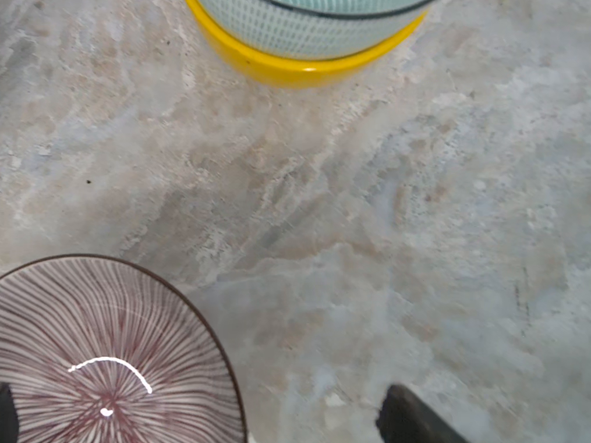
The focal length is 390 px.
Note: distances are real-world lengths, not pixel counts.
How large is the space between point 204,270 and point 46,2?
0.17 m

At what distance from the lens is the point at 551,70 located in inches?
9.72

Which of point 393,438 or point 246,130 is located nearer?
point 393,438

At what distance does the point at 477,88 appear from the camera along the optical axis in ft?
0.78

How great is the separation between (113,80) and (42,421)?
0.530 feet

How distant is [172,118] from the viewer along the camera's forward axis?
20.1 centimetres

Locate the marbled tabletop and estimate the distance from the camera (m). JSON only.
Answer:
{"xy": [516, 198], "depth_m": 0.234}

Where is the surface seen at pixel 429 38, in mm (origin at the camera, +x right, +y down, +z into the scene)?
(71, -96, 234)

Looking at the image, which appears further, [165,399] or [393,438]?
[165,399]

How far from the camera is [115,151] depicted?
0.19 m

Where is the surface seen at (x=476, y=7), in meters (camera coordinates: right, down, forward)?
(0.098, -0.114, 0.242)

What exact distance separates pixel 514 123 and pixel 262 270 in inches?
6.10

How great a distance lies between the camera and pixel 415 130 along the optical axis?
0.746 ft

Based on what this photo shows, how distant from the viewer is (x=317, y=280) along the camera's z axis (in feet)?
0.68

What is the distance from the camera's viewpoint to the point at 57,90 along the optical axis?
0.19m

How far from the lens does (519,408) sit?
8.56 inches

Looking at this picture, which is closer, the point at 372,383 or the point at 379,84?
the point at 372,383

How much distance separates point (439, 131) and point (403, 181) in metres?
0.03

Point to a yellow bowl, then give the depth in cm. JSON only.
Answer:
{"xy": [298, 68], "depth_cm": 15.3}
